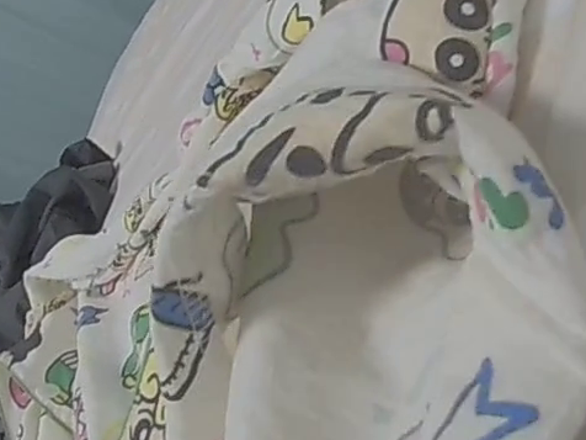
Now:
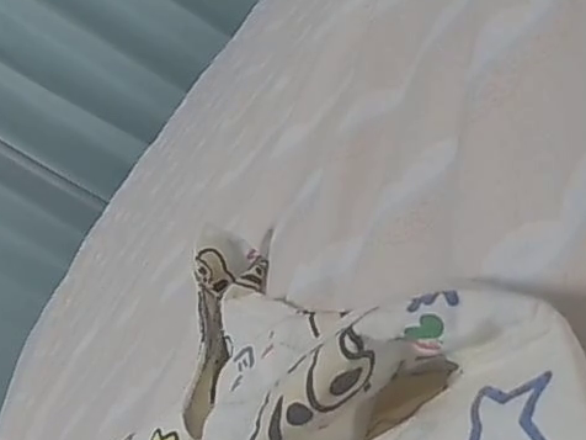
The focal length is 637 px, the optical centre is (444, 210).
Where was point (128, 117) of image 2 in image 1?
out of view
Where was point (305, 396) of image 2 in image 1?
moved
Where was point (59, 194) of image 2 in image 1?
out of view
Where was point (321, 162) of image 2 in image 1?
out of view
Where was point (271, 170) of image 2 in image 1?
out of view
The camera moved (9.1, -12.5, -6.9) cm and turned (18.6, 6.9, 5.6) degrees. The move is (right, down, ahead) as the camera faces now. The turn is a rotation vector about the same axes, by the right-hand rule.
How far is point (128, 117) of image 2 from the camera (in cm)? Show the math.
Same point in image 1: out of view, so can't triangulate
Depth ≈ 152.4 cm
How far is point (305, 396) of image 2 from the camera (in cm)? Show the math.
Same point in image 1: it moved, so can't triangulate
Depth ≈ 14.5 cm
